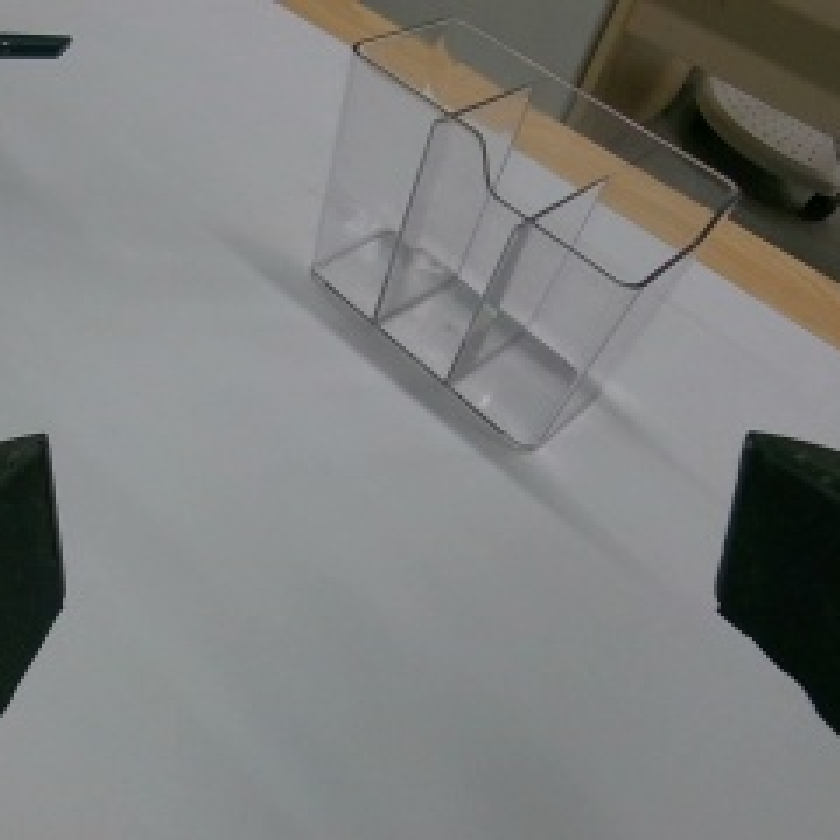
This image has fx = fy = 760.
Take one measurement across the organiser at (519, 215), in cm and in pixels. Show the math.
Actual span ≈ 11.3 cm
Edge pixels: (390, 337), (571, 88)
Apparent span = sqrt((571 - 390)^2 + (337 - 88)^2) = 308 px
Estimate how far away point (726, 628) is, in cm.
25.8
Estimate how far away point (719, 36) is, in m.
1.238
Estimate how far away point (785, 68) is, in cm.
119.9
